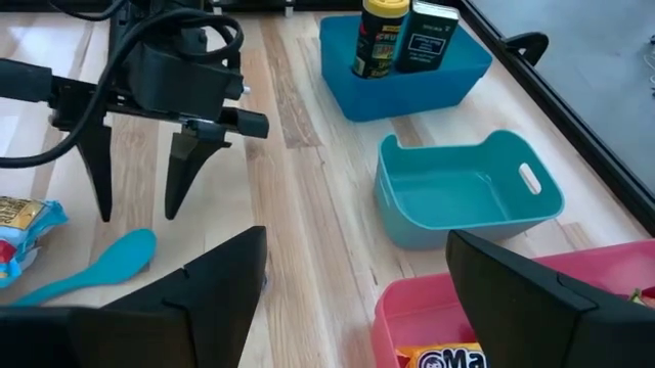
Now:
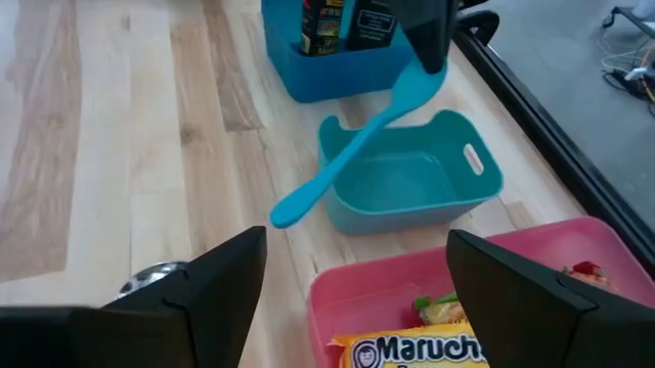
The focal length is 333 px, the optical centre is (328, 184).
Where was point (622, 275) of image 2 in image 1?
out of view
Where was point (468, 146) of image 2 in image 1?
[524, 166]
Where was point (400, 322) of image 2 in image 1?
[459, 336]
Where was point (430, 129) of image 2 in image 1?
[484, 148]
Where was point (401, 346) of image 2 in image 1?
[469, 359]
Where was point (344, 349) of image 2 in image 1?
[409, 359]
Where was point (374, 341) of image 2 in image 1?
[440, 353]
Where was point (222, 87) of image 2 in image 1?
[282, 106]
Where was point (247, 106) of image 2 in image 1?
[305, 125]
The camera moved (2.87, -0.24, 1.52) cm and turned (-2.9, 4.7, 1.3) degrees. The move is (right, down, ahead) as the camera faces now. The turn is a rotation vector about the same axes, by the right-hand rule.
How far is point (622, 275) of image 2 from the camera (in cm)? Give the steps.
In image 1: out of view, so can't triangulate
Depth by eye ~ 25.4 cm
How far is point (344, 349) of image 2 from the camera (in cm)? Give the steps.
In image 1: (409, 359)
Lens distortion: small
Corrected for the turn = (409, 359) rotated by (2.9, -4.7, -1.3) degrees = (383, 334)
Disparity in x = 383 - 344 = 39 px
Pixels from centre = 383 - 328 = 55 px
Depth = (focal length * move right - pixels from centre * move ahead) / disparity = (333 * 2.87 - 55 * 1.52) / 39 = (955.71 - 83.6) / 39 = 872.11 / 39 = 22.4 cm
